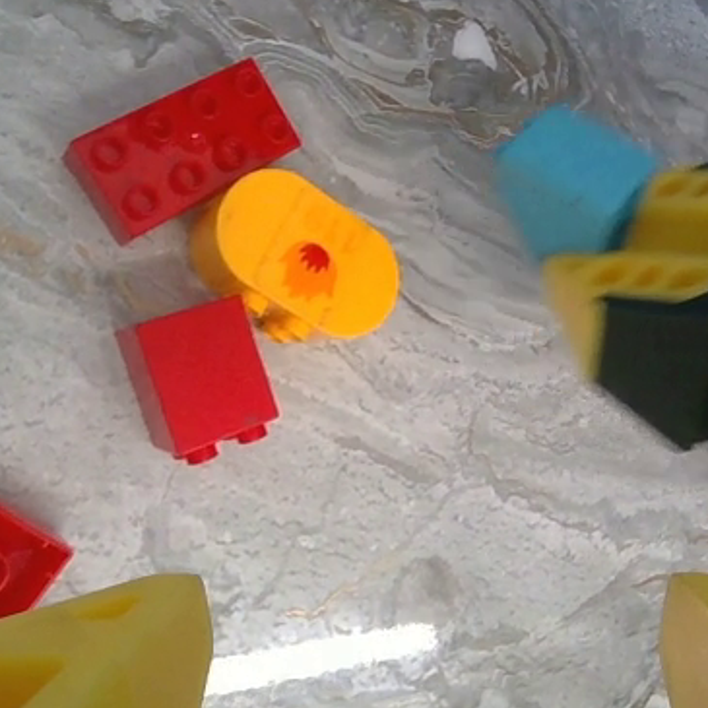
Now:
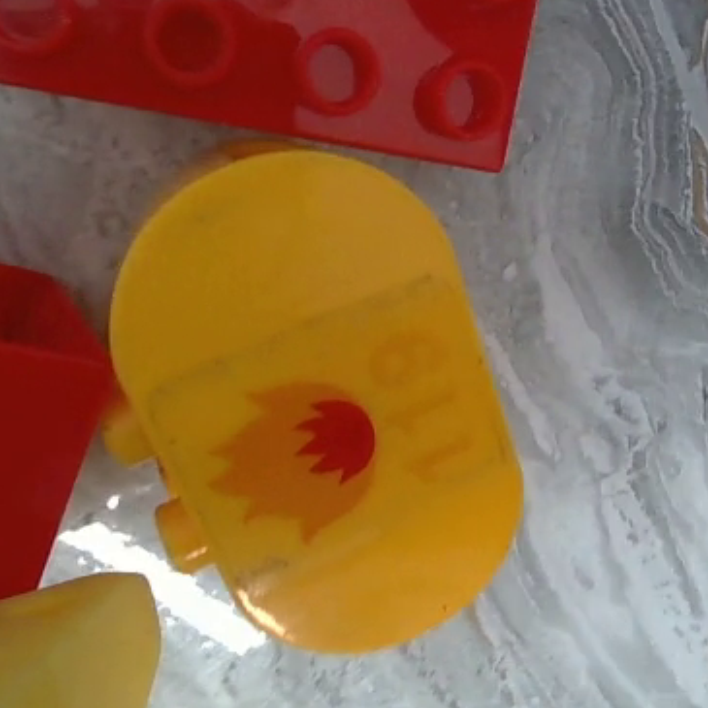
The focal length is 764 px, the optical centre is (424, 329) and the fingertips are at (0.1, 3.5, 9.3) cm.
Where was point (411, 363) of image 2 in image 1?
[317, 218]
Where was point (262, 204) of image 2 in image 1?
[250, 200]
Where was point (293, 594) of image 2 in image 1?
[339, 316]
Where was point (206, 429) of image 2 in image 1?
[275, 280]
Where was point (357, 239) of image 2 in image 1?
[281, 190]
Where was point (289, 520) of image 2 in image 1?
[321, 293]
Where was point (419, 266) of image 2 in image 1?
[304, 185]
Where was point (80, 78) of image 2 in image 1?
[166, 211]
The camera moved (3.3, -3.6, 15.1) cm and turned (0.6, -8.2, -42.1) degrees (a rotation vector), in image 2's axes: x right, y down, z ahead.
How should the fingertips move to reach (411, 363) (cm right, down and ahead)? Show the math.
Match in image 1: (317, 218)
Lens distortion: small
Corrected for the turn = (317, 218) rotated by (-0.6, 8.2, 42.1) degrees = (516, 221)
Shift in y = 221 - 363 = -142 px
Pixels from centre = 221 - 329 = -108 px
Depth = (focal length * move down - pixels from centre * move ahead) / shift = (764 * (-3.6) - (-108) * 15.1) / (-142) = (-2750.4 - (-1630.8)) / (-142) = -1119.6 / (-142) = 7.9 cm
Right of the camera = (x - centre x) * depth / focal length = (411 - 424) * 7.9 / 764 = -0.1 cm
Down from the camera = (y - centre y) * depth / focal length = (363 - 329) * 7.9 / 764 = 0.4 cm
Offset = (right, down, depth) - fingertips = (-0.1, 0.4, 7.9) - (0.1, 3.5, 9.3) = (-0.2, -3.1, -1.4) cm
Between the fingers? no
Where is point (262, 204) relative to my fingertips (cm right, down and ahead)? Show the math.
Match in image 1: (250, 200)
Lens distortion: small
Corrected for the turn = (250, 200) rotated by (-0.6, 8.2, 42.1) degrees = (479, 165)
Shift in x = 479 - 262 = 217 px
Pixels from centre = 479 - 424 = 55 px
Depth = (focal length * move right - pixels from centre * move ahead) / shift = (764 * 3.3 - 55 * 15.1) / 217 = (2521.2 - 830.5) / 217 = 1690.7 / 217 = 7.8 cm
Right of the camera = (x - centre x) * depth / focal length = (262 - 424) * 7.8 / 764 = -1.7 cm
Down from the camera = (y - centre y) * depth / focal length = (204 - 329) * 7.8 / 764 = -1.3 cm
Offset = (right, down, depth) - fingertips = (-1.7, -1.3, 7.8) - (0.1, 3.5, 9.3) = (-1.8, -4.8, -1.5) cm
Between the fingers? no
